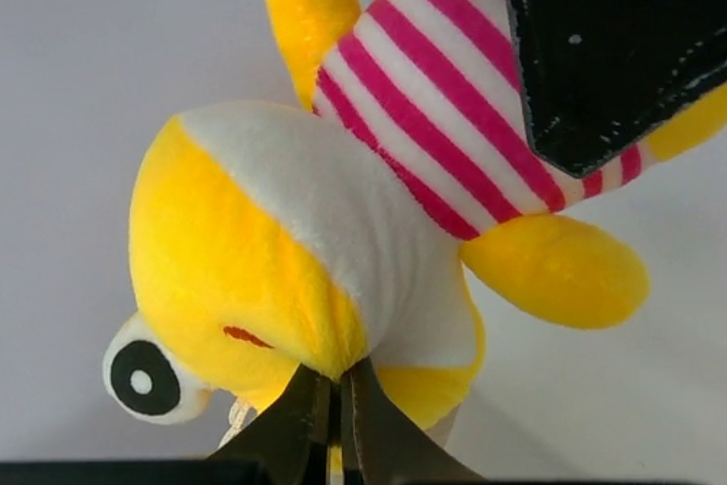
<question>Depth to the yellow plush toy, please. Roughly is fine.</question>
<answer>About 12 cm from the camera.</answer>
